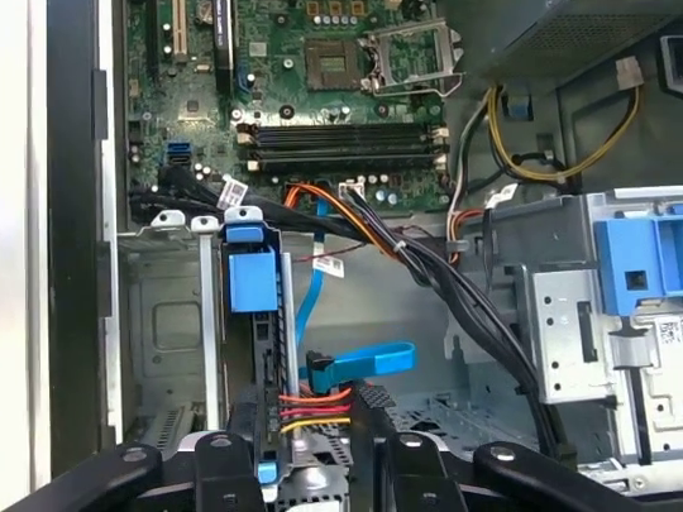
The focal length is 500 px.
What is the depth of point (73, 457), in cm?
19.5
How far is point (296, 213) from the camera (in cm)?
30.8
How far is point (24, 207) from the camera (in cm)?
37.2
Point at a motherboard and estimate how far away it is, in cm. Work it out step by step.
Location: (291, 47)
Edge pixels: (125, 43), (449, 68)
Size in pixels = sqrt((449 - 125)^2 + (68 - 43)^2) = 325 px
Physical size: about 24.7 cm
Depth = focal length * physical size / size in pixels = 500 * 24.7 / 325 = 38.0 cm
